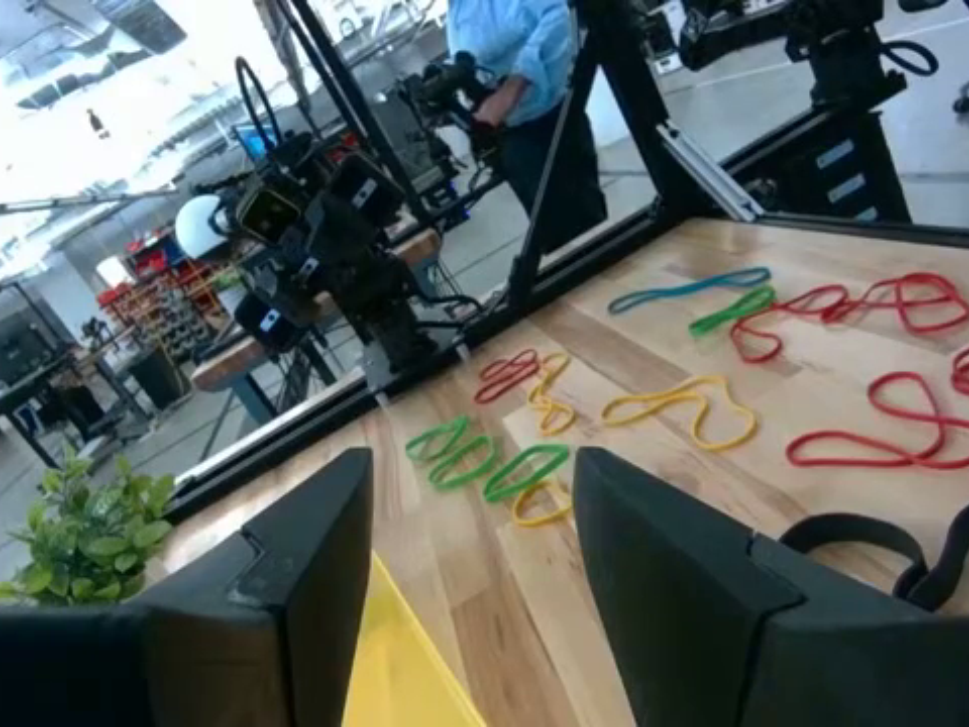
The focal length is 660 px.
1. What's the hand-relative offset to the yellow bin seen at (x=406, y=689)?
0.022 m to the left, 0.226 m down, 0.174 m forward
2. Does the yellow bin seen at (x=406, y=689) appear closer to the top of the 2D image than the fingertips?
no
